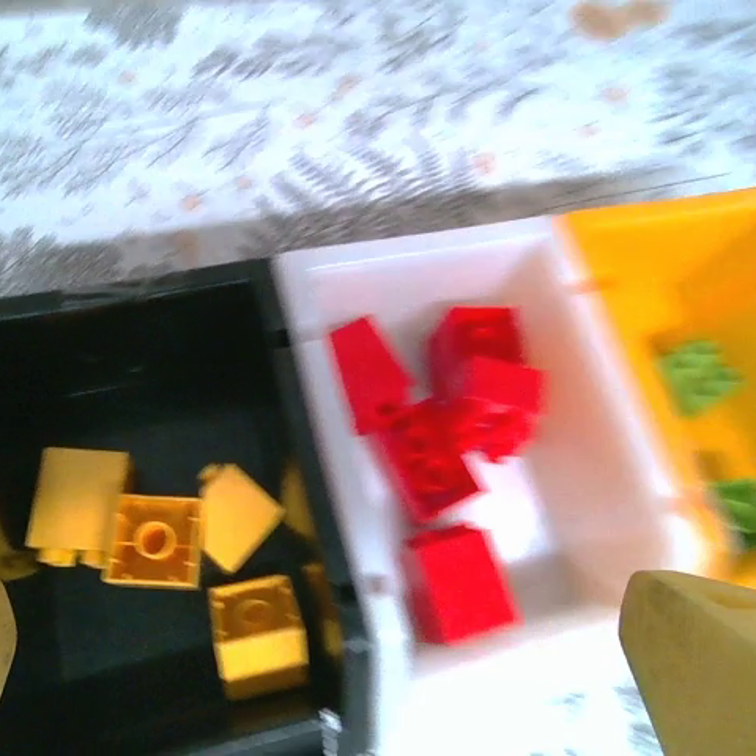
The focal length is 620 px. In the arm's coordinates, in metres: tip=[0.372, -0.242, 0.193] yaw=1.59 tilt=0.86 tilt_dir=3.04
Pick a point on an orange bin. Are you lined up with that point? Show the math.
Orange bin: at (678, 260)
Going straight down, the gripper lands at: (262, 624)
Offset right in the image ≈ 0.205 m
Offset up in the image ≈ 0.166 m
Image right, in the arm's axes = (cos(yaw), sin(yaw)) = (cos(1.59), sin(1.59)) = (-0.019, 1.000)
Image up, in the arm's axes = (-sin(yaw), cos(yaw)) = (-1.000, -0.019)
Move = offset right * image right + offset up * image up = 0.205 * (-0.019, 1.000) + 0.166 * (-1.000, -0.019) = (-0.170, 0.202) m
Target = tip + move = (0.372, -0.242) + (-0.170, 0.202) = (0.202, -0.040) m
Length of the move = sqrt((-0.170)^2 + 0.202^2) = 0.264 m
Lined up (within 0.02 m)? 0.264 >= 0.02, so no
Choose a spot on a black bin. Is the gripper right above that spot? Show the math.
Black bin: at (159, 355)
Going straight down, the gripper lands at: (262, 624)
Offset right in the image ≈ -0.046 m
Offset up in the image ≈ 0.110 m
Image right, in the arm's axes = (cos(yaw), sin(yaw)) = (cos(1.59), sin(1.59)) = (-0.019, 1.000)
Image up, in the arm's axes = (-sin(yaw), cos(yaw)) = (-1.000, -0.019)
Move = offset right * image right + offset up * image up = -0.046 * (-0.019, 1.000) + 0.110 * (-1.000, -0.019) = (-0.109, -0.048) m
Target = tip + move = (0.372, -0.242) + (-0.109, -0.048) = (0.263, -0.290) m
Length of the move = sqrt((-0.109)^2 + (-0.048)^2) = 0.119 m
Lined up (within 0.02 m)? 0.119 >= 0.02, so no
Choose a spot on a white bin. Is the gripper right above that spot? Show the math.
White bin: at (426, 260)
Going straight down, the gripper lands at: (262, 624)
Offset right in the image ≈ 0.062 m
Offset up in the image ≈ 0.135 m
Image right, in the arm's axes = (cos(yaw), sin(yaw)) = (cos(1.59), sin(1.59)) = (-0.019, 1.000)
Image up, in the arm's axes = (-sin(yaw), cos(yaw)) = (-1.000, -0.019)
Move = offset right * image right + offset up * image up = 0.062 * (-0.019, 1.000) + 0.135 * (-1.000, -0.019) = (-0.136, 0.059) m
Target = tip + move = (0.372, -0.242) + (-0.136, 0.059) = (0.236, -0.183) m
Length of the move = sqrt((-0.136)^2 + 0.059^2) = 0.148 m
Lined up (within 0.02 m)? 0.148 >= 0.02, so no
